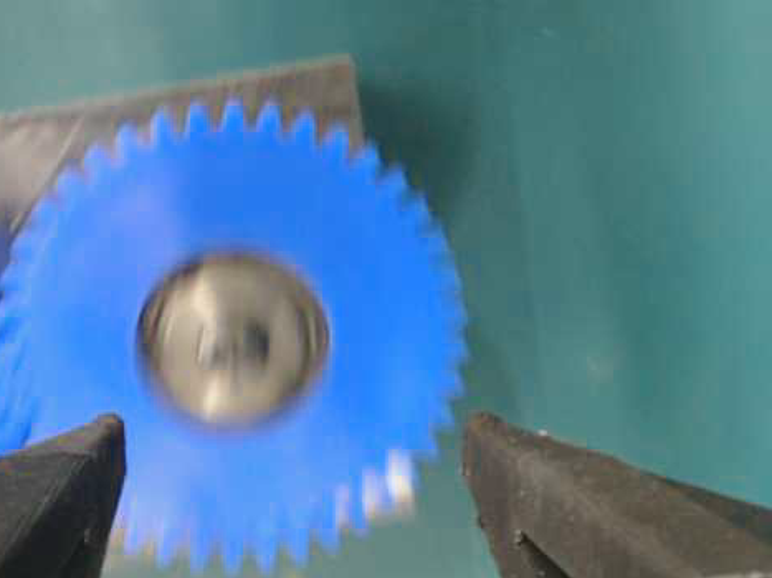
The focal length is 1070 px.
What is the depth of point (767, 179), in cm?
24.9
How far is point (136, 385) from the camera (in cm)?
18.9
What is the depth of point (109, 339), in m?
0.187
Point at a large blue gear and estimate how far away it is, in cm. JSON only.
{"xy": [164, 198], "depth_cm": 18.2}
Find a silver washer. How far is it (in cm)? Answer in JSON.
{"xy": [233, 331], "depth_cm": 18.1}
